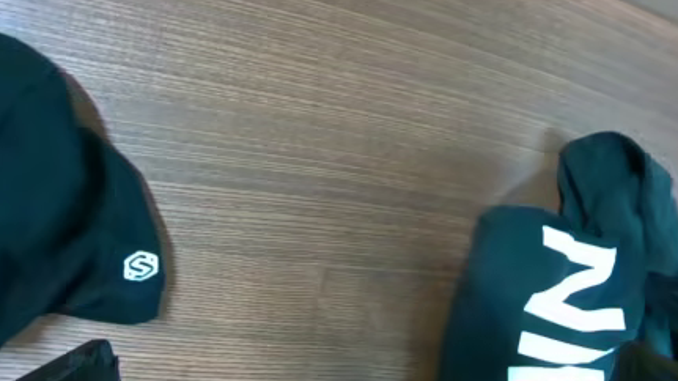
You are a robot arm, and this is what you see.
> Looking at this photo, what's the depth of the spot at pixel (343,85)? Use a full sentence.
The camera is separated from the spot at pixel (343,85) by 0.363m.
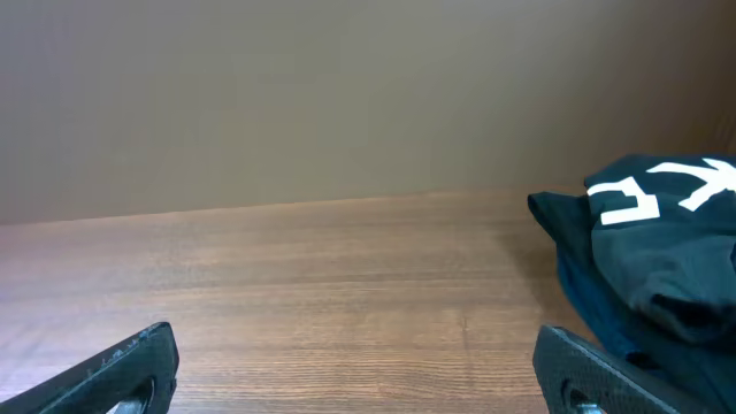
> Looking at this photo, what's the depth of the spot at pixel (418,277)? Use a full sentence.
The camera is separated from the spot at pixel (418,277) by 0.423m.
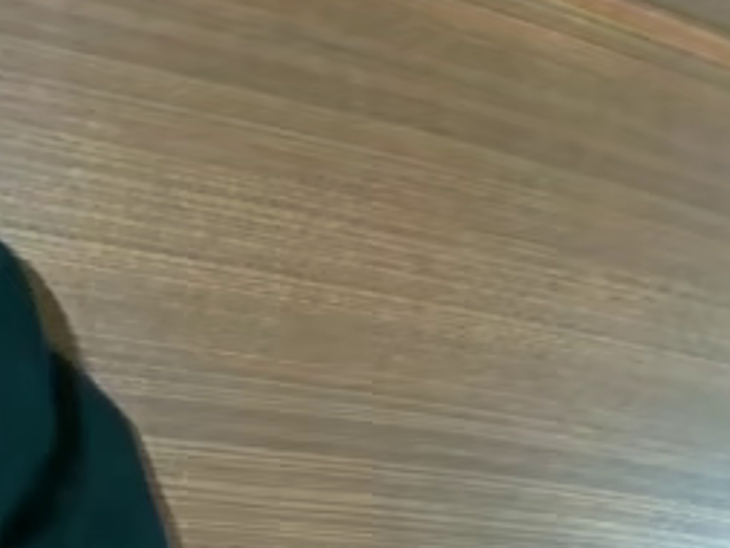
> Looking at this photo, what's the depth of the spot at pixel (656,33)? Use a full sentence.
The camera is separated from the spot at pixel (656,33) by 0.454m.
